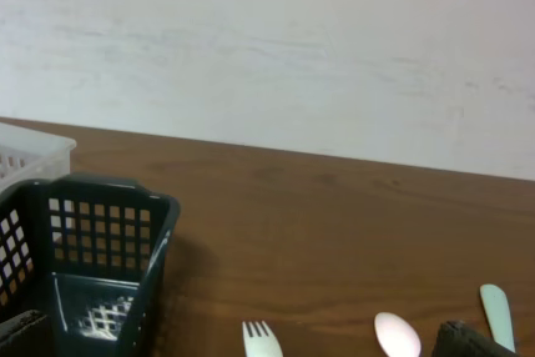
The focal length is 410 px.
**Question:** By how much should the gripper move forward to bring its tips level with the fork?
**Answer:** Looking down the gripper's axis, the fingertips are behind the fork by 14.8 cm.

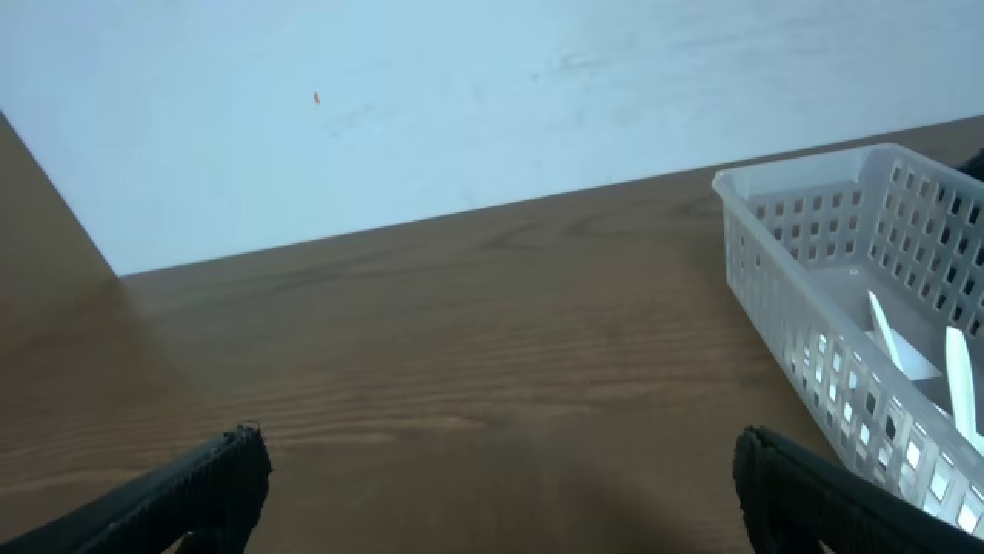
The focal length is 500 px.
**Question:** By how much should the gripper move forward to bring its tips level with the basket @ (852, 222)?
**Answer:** Looking down the gripper's axis, the fingertips are behind the basket by 28.5 cm.

